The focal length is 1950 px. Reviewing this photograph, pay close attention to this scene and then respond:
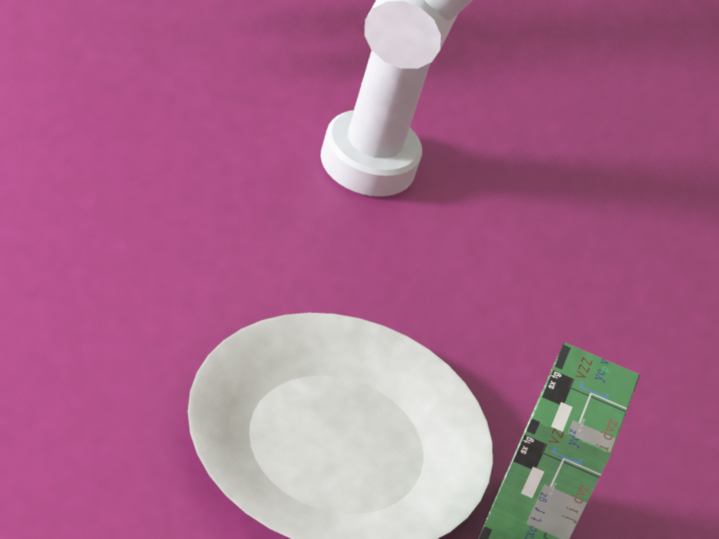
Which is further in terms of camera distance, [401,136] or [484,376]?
[401,136]

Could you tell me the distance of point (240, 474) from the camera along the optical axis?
1.577m

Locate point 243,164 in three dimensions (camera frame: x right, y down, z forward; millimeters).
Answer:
(-111, -100, 1860)

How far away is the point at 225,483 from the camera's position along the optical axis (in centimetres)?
155.4

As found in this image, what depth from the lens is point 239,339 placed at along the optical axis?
166.6 centimetres

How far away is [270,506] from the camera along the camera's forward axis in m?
1.558

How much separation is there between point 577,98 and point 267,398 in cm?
58.2

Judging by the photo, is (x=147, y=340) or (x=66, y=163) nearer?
(x=147, y=340)

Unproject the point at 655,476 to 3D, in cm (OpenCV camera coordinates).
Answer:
(25.7, 18.0, 169.5)

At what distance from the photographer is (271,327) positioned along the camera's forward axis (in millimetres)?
1686

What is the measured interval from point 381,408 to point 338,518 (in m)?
0.132

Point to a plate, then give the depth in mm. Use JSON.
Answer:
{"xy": [339, 430], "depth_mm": 1644}

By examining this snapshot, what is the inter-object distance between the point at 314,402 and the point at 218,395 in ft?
0.286

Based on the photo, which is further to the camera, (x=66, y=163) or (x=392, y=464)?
(x=66, y=163)

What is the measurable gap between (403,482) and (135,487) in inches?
8.82

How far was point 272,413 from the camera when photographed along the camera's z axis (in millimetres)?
1641

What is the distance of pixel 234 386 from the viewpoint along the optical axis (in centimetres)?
164.2

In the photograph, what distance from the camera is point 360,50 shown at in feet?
6.650
